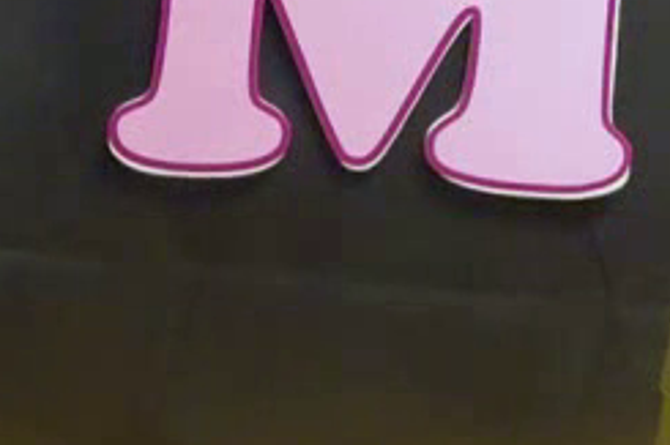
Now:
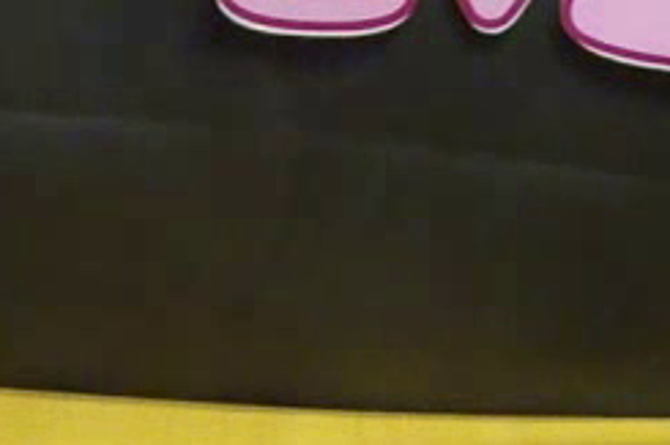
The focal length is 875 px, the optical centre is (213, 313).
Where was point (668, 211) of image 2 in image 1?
[531, 320]
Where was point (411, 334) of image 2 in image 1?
[295, 438]
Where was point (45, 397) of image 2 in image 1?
out of view
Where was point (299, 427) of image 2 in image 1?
out of view
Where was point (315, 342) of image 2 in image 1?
out of view
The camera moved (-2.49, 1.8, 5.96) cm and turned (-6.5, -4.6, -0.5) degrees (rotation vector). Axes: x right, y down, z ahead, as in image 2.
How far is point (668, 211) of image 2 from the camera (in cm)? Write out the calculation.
Same point in image 1: (531, 320)
Lens distortion: too large to triangulate
Estimated depth ≈ 54.1 cm
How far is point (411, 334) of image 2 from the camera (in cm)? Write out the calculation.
Same point in image 1: (295, 438)
Lens distortion: too large to triangulate
Estimated depth ≈ 61.5 cm
